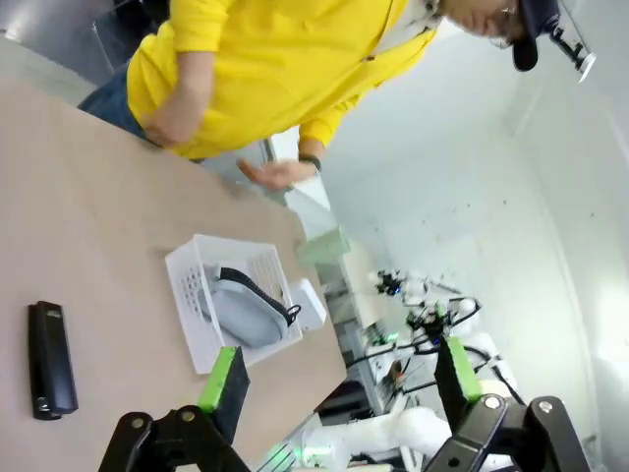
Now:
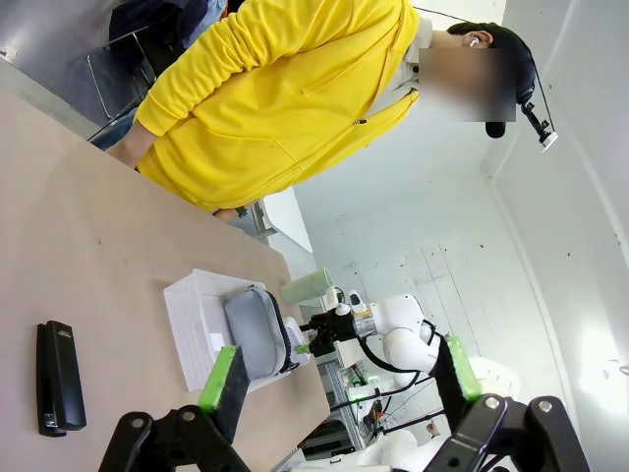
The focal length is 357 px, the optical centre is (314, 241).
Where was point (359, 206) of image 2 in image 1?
[379, 162]
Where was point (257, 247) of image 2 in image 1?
[269, 207]
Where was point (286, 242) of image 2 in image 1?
[302, 199]
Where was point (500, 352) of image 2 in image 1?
[521, 313]
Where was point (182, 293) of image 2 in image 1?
[184, 260]
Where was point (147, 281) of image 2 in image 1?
[148, 250]
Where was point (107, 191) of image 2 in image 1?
[102, 159]
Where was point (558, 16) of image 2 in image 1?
out of view
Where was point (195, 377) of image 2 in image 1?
[199, 348]
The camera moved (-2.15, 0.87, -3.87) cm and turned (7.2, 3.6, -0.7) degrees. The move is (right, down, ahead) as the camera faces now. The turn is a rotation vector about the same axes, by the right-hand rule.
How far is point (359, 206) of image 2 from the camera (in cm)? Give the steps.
Same point in image 1: (379, 162)
Lens distortion: small
Corrected for the turn = (379, 162) rotated by (-7.2, -3.6, 0.7) degrees = (356, 209)
Shift in x = 356 − 359 = -3 px, too small to triangulate
Estimated depth ≈ 320.9 cm
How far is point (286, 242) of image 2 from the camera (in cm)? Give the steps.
Same point in image 1: (302, 199)
Lens distortion: small
Corrected for the turn = (302, 199) rotated by (-7.2, -3.6, 0.7) degrees = (280, 244)
Shift in x = 280 − 286 = -6 px, too small to triangulate
Estimated depth ≈ 166.2 cm
